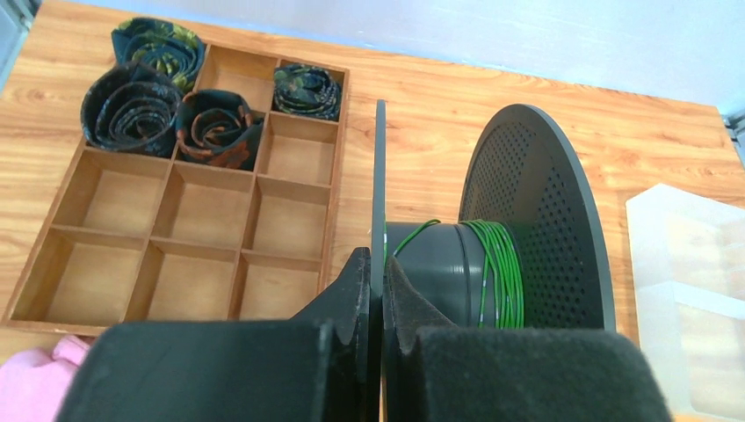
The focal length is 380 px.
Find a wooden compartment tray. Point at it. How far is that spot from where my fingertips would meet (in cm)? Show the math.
Where the fingertips would meet: pixel (377, 262), depth ≈ 14.9 cm
Wooden compartment tray: pixel (179, 241), depth ≈ 36.6 cm
Ahead = object depth - fingertip depth = 36.6 - 14.9 = 21.7 cm
Right of the fingertips ≈ -19.3 cm
Down from the fingertips ≈ 0.7 cm
Straight-line distance = √(ahead² + right² + down²) = √(21.7² + (-19.3)² + 0.7²) = 29.0 cm
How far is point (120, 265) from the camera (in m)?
0.381
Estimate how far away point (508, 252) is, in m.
0.160
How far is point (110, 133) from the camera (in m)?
0.391
